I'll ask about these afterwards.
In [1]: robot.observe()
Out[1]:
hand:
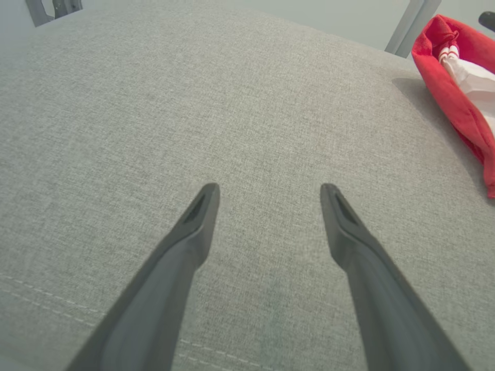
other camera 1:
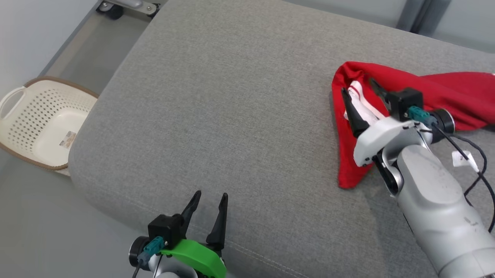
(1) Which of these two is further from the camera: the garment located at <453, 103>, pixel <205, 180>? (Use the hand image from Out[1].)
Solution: the garment located at <453, 103>
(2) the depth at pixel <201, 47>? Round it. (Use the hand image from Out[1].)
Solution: 27 cm
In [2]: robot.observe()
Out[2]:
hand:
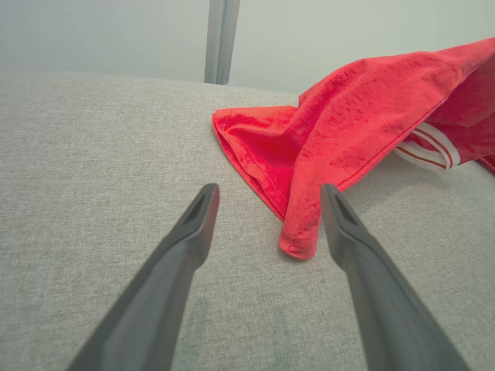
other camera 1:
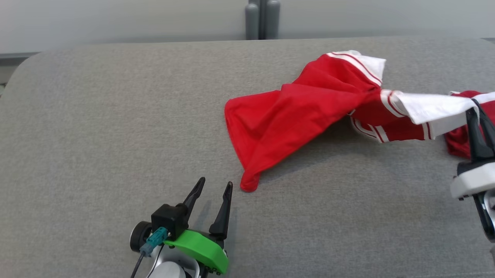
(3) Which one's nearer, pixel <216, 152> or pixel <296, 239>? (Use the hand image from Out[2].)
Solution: pixel <296, 239>
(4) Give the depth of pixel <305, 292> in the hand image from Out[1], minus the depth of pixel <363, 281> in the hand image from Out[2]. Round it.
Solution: 8 cm
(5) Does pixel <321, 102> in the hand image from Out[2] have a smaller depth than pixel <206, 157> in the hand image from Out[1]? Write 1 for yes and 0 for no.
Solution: 0
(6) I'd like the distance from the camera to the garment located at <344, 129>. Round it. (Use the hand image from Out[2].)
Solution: 20 cm
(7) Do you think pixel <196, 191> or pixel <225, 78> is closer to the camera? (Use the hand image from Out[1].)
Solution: pixel <196, 191>
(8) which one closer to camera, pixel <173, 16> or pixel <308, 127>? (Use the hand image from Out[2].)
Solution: pixel <308, 127>
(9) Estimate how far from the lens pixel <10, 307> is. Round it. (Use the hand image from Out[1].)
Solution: 13 cm
